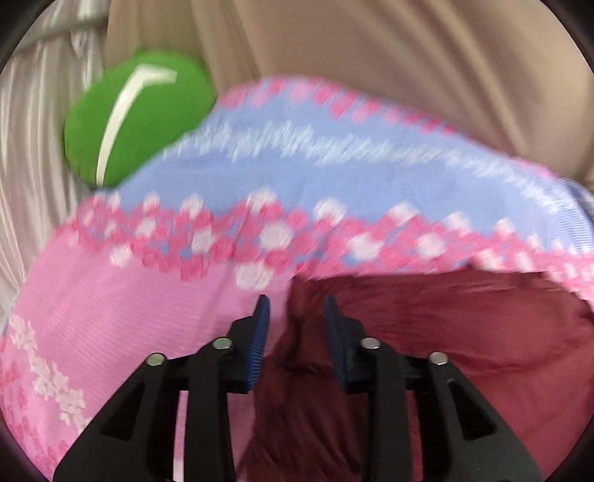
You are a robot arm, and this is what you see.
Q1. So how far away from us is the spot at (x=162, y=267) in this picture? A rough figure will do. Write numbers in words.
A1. Twenty-one centimetres

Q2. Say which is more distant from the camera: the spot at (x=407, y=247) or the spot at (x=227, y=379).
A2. The spot at (x=407, y=247)

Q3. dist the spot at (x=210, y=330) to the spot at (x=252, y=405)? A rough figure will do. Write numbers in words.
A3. Seven centimetres

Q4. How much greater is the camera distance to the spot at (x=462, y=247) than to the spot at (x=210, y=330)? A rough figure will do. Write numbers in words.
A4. Eight centimetres

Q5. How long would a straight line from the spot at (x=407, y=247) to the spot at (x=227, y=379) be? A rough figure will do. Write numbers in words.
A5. Twenty-four centimetres

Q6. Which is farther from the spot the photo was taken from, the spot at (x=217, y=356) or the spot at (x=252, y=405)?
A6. The spot at (x=252, y=405)

